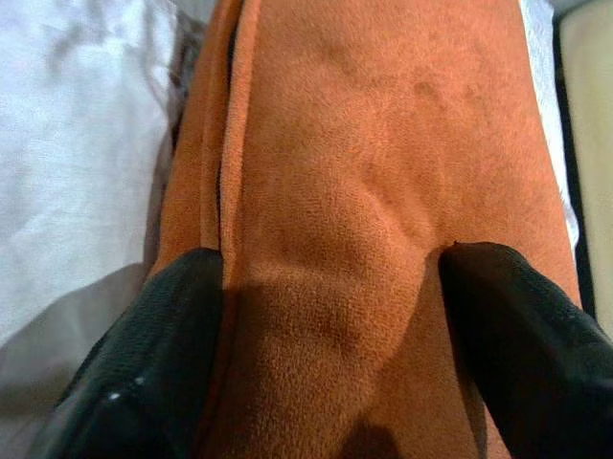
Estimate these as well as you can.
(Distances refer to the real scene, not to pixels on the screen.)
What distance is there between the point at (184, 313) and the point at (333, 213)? 3.9 cm
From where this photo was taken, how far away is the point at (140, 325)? 6.5 cm
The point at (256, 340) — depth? 8.2 cm
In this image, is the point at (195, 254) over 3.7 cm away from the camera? yes
